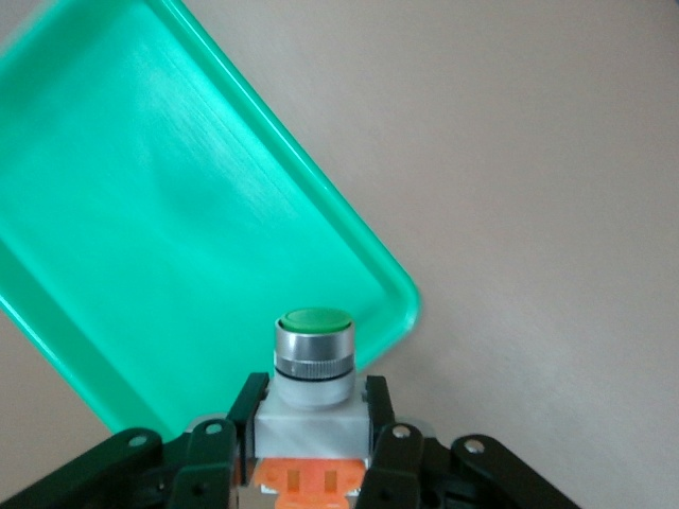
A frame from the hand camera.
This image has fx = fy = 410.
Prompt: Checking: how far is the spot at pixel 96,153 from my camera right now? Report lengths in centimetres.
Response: about 31.4 centimetres

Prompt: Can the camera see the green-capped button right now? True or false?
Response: true

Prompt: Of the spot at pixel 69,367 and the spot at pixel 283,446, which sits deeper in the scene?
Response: the spot at pixel 69,367

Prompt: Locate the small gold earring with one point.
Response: I don't see the small gold earring anywhere in the frame.

